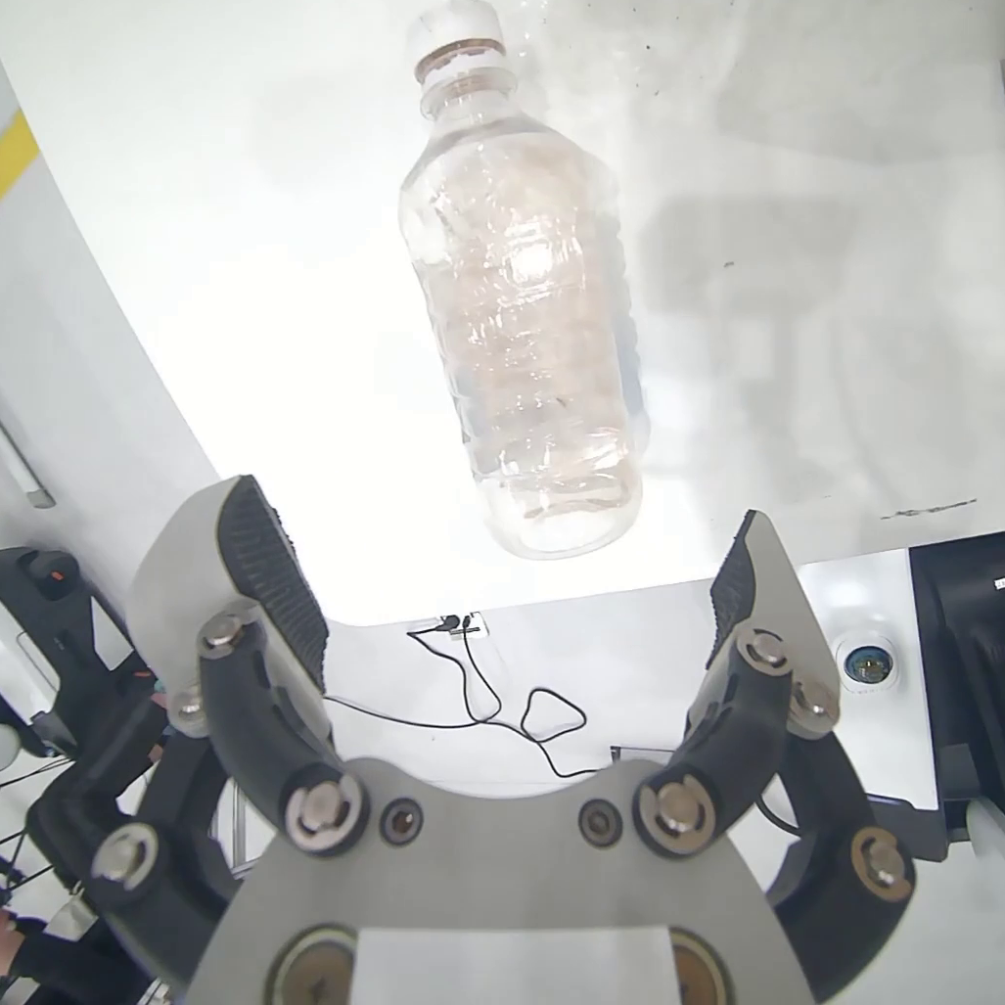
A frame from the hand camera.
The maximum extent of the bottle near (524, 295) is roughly 18.3 cm.
